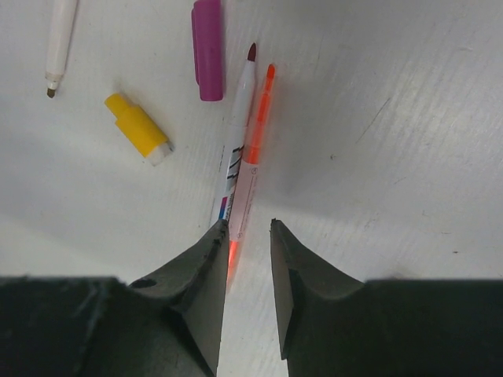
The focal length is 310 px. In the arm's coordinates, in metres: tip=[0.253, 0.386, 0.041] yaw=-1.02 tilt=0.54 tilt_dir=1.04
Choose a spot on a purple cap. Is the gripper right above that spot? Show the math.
Purple cap: at (207, 12)
Where the gripper would land: (260, 208)
Gap right in the image ~ -0.022 m
Gap up in the image ~ 0.093 m
Image right, in the arm's axes = (cos(yaw), sin(yaw)) = (cos(-1.02), sin(-1.02)) = (0.523, -0.852)
Image up, in the arm's axes = (-sin(yaw), cos(yaw)) = (0.852, 0.523)
Move = gap right * image right + gap up * image up = -0.022 * (0.523, -0.852) + 0.093 * (0.852, 0.523) = (0.068, 0.067) m
New position = tip + move = (0.253, 0.386) + (0.068, 0.067) = (0.321, 0.453) m
Length of the move = sqrt(0.068**2 + 0.067**2) = 0.095 m
Lined up (within 0.02 m)? 0.095 >= 0.02, so no
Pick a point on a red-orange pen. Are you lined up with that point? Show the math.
Red-orange pen: at (248, 170)
Where the gripper would land: (260, 208)
Gap right in the image ~ -0.005 m
Gap up in the image ~ 0.023 m
Image right, in the arm's axes = (cos(yaw), sin(yaw)) = (cos(-1.02), sin(-1.02)) = (0.523, -0.852)
Image up, in the arm's axes = (-sin(yaw), cos(yaw)) = (0.852, 0.523)
Move = gap right * image right + gap up * image up = -0.005 * (0.523, -0.852) + 0.023 * (0.852, 0.523) = (0.017, 0.016) m
New position = tip + move = (0.253, 0.386) + (0.017, 0.016) = (0.270, 0.402) m
Length of the move = sqrt(0.017**2 + 0.016**2) = 0.023 m
Lined up (within 0.02 m)? 0.023 >= 0.02, so no
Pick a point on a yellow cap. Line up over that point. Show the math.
Yellow cap: at (134, 121)
Where the gripper would land: (260, 208)
Gap right in the image ~ -0.065 m
Gap up in the image ~ 0.046 m
Image right, in the arm's axes = (cos(yaw), sin(yaw)) = (cos(-1.02), sin(-1.02)) = (0.523, -0.852)
Image up, in the arm's axes = (-sin(yaw), cos(yaw)) = (0.852, 0.523)
Move = gap right * image right + gap up * image up = -0.065 * (0.523, -0.852) + 0.046 * (0.852, 0.523) = (0.005, 0.079) m
New position = tip + move = (0.253, 0.386) + (0.005, 0.079) = (0.258, 0.465) m
Length of the move = sqrt(0.005**2 + 0.079**2) = 0.079 m
Lined up before the move (within 0.02 m)? 0.079 >= 0.02, so no
